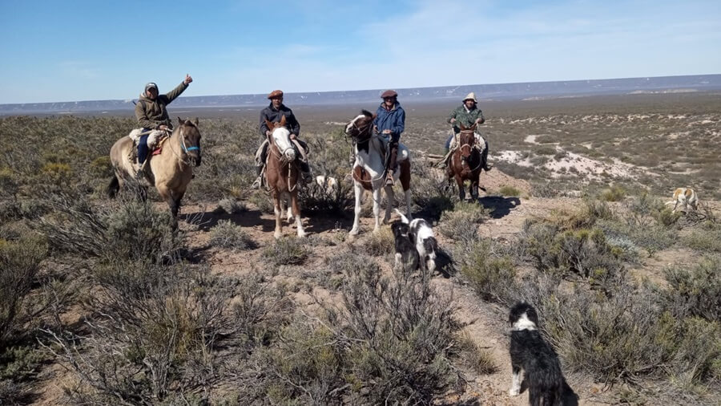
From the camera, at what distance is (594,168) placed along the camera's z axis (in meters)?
24.7

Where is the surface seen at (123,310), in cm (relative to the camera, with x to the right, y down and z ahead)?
(-218, 99, 353)

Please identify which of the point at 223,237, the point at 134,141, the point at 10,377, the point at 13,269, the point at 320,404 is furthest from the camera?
the point at 134,141

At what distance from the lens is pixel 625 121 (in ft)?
163

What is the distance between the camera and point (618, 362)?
10.9 feet

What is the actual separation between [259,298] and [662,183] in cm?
2331

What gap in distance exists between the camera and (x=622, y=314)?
357 centimetres

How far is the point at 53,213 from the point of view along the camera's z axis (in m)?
6.98

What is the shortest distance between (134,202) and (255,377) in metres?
3.60

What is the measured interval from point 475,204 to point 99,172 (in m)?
10.6

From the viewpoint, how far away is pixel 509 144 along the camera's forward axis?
36.3 metres

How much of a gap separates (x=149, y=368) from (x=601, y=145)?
128 feet

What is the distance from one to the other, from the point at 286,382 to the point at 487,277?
286cm

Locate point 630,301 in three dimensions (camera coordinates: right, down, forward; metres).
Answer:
(2.73, 0.99, 3.88)

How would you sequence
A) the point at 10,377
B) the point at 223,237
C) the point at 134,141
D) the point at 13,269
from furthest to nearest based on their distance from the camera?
the point at 134,141 > the point at 223,237 > the point at 13,269 > the point at 10,377

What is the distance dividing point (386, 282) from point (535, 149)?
31.9 m

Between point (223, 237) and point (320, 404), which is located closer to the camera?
point (320, 404)

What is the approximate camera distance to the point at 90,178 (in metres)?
10.8

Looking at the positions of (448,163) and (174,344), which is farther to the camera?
(448,163)

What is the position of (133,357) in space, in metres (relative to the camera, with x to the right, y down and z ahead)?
(-1.92, 1.30, 3.24)

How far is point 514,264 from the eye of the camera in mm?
5711

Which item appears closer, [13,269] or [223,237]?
[13,269]

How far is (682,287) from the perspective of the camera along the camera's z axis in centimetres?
425
